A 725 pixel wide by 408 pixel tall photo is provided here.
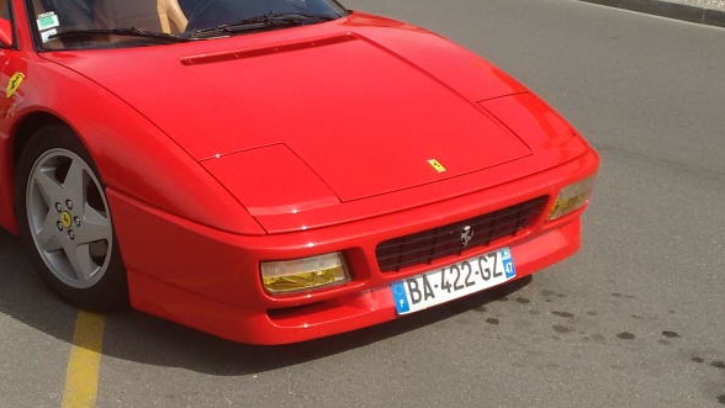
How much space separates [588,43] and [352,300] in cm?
639

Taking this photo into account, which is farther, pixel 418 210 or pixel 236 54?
pixel 236 54

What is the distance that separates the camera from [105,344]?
14.0 feet

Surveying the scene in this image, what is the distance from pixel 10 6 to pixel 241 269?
175 centimetres

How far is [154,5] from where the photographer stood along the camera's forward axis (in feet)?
16.2

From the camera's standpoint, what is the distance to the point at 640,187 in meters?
6.15

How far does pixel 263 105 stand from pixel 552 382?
133cm

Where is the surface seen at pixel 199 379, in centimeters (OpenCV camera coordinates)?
(-53, 57, 404)

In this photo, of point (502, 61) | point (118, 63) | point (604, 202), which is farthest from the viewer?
point (502, 61)

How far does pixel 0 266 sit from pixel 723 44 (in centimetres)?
694

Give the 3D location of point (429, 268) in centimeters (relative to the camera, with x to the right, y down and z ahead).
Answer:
(22, 21, 408)

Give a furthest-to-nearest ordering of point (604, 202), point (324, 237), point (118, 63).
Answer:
point (604, 202) > point (118, 63) > point (324, 237)

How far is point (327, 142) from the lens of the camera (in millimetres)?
4104

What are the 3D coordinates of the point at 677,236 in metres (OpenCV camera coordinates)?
(1.36, 0.14, 5.50)

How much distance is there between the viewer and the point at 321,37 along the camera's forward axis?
4980 mm

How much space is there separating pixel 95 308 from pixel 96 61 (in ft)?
2.99

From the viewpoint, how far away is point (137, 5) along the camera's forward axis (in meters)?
4.91

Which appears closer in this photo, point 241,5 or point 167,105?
point 167,105

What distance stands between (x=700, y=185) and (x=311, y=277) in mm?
3034

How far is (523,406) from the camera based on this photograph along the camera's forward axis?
3.92 m

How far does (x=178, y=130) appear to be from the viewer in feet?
13.2

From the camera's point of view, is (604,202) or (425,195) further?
(604,202)

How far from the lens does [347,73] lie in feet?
15.2
